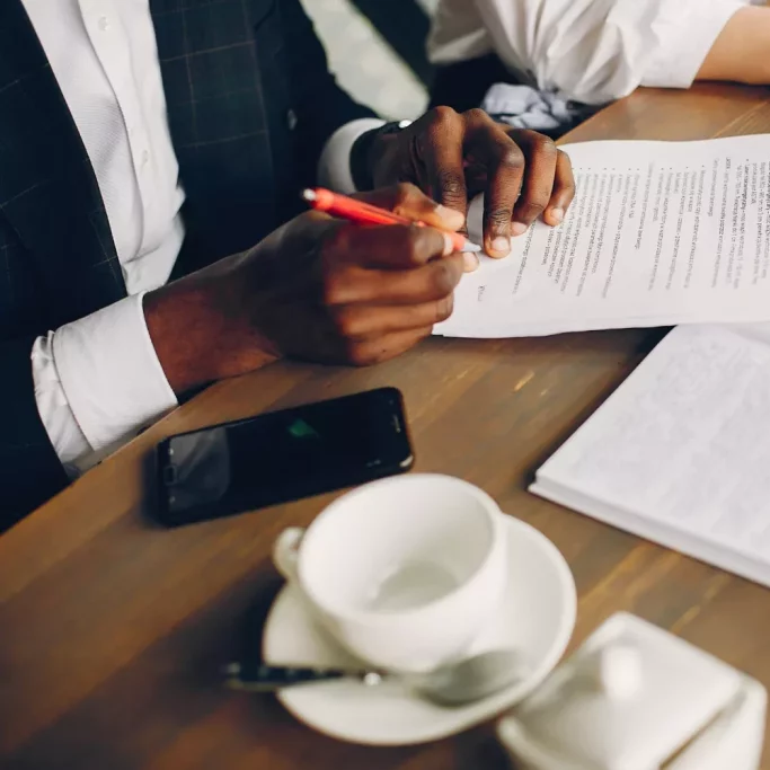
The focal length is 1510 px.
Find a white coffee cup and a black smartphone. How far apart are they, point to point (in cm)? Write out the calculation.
White coffee cup: pixel (401, 568), depth ≈ 70.6 cm
Black smartphone: pixel (281, 458), depth ≈ 81.7 cm
Difference in the image plane ≈ 9.1 cm
Depth difference = 81.7 - 70.6 = 11.1 cm
Straight-line distance = √(difference in the image plane² + depth difference²) = √(9.1² + 11.1²) = 14.4 cm
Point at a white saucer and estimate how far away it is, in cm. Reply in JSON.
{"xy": [401, 711], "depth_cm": 67.8}
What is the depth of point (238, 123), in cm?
119.7
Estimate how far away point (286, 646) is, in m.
0.71
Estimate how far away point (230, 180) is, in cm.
121.8
